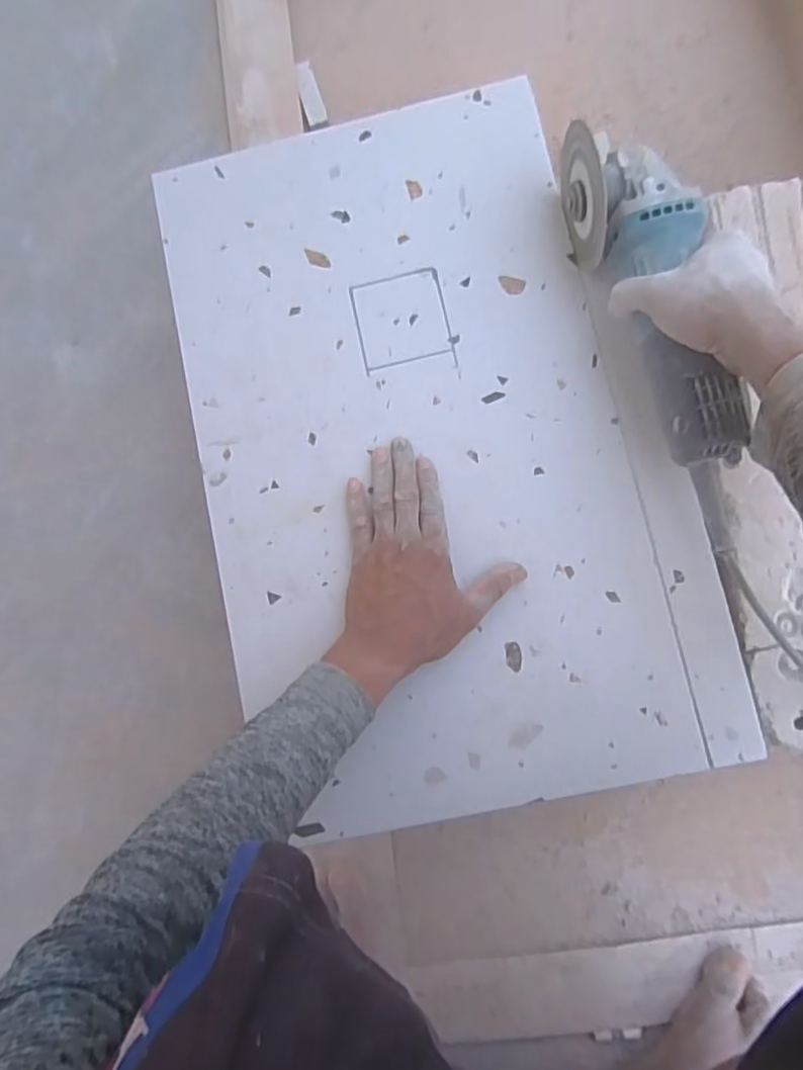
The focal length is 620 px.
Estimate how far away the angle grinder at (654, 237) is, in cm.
47.0
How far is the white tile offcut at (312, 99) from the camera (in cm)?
66.7
